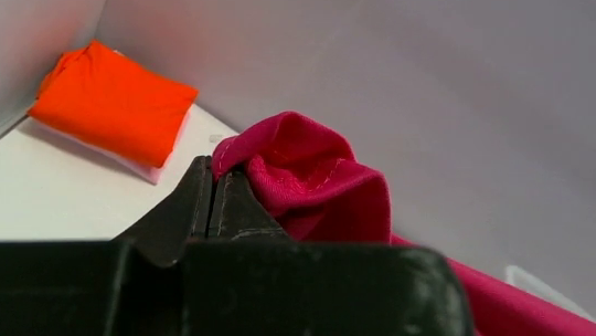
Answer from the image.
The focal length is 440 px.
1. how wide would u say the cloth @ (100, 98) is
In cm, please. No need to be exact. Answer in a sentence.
The span of the cloth @ (100, 98) from edge to edge is 22 centimeters.
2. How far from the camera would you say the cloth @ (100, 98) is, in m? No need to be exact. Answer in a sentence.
In this image, the depth of the cloth @ (100, 98) is roughly 0.68 meters.
